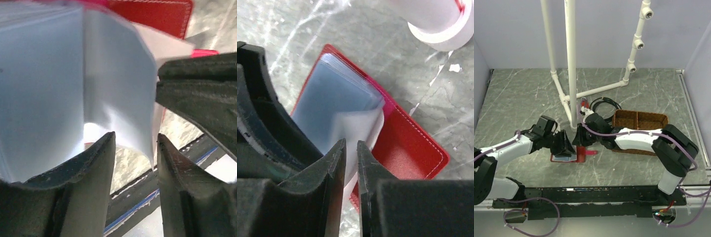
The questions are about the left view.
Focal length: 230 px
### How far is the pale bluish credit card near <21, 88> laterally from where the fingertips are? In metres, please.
0.044 to the left

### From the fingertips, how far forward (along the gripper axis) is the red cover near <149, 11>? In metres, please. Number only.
0.067

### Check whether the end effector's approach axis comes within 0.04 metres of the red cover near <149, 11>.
no

